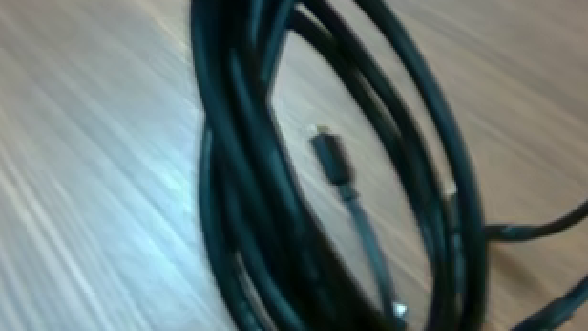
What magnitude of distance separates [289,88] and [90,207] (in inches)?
5.79

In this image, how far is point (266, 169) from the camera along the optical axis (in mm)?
118

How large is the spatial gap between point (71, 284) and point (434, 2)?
0.312 metres

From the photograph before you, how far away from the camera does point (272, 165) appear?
118mm

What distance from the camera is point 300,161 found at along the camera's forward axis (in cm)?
37.5

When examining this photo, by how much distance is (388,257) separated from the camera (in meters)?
0.336

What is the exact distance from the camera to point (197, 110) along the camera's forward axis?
403mm

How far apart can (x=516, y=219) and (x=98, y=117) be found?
0.868 ft

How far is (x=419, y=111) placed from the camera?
1.290ft

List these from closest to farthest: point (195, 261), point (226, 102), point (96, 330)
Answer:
point (226, 102) < point (96, 330) < point (195, 261)

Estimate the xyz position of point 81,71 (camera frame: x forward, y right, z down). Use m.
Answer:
(0.429, -0.151, -0.066)

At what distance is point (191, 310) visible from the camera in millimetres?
322

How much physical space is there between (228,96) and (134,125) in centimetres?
29.5

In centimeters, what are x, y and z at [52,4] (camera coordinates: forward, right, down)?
(47.3, -19.0, -12.6)

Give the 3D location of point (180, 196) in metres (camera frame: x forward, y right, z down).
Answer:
(0.365, -0.068, 0.018)

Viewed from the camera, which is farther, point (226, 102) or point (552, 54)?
point (552, 54)

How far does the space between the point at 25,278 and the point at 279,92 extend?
19.1 cm

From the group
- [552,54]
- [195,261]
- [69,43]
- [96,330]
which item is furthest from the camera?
[69,43]

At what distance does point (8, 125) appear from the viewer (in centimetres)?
40.3

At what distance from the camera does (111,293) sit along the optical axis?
0.330m

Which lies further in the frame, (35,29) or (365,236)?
(35,29)

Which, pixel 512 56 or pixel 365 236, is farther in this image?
pixel 512 56

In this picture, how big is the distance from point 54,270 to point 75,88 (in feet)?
0.453
